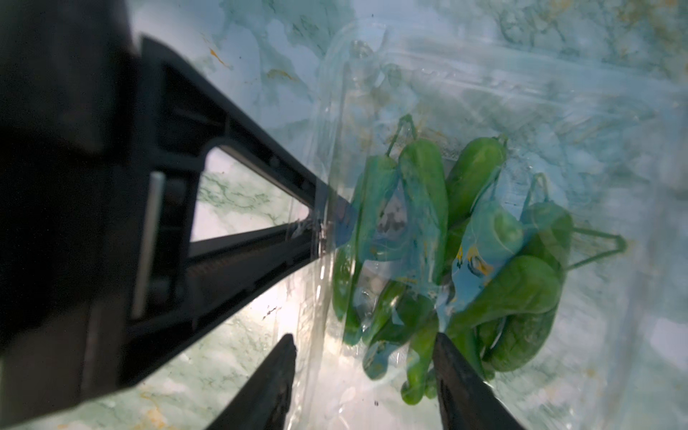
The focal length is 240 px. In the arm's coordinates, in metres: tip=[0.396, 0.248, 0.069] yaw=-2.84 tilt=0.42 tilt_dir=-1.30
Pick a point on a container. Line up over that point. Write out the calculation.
Container: at (591, 123)
Going straight down, the gripper lands at: (355, 293)
Offset right in the picture: about 0.142 m
Offset up in the picture: about 0.099 m
Picture right, in the arm's axes = (cos(yaw), sin(yaw)) = (cos(-2.84), sin(-2.84)) = (-0.955, -0.297)
Picture up, in the arm's axes = (-sin(yaw), cos(yaw)) = (0.297, -0.955)
Move = offset right * picture right + offset up * picture up = 0.142 * (-0.955, -0.297) + 0.099 * (0.297, -0.955) = (-0.106, -0.137) m
Goal = tip + move = (0.396, 0.248) + (-0.106, -0.137) = (0.290, 0.111) m
Distance to move = sqrt((-0.106)^2 + (-0.137)^2) = 0.173 m
Lined up to begin with (within 0.02 m)? 0.173 >= 0.02, so no
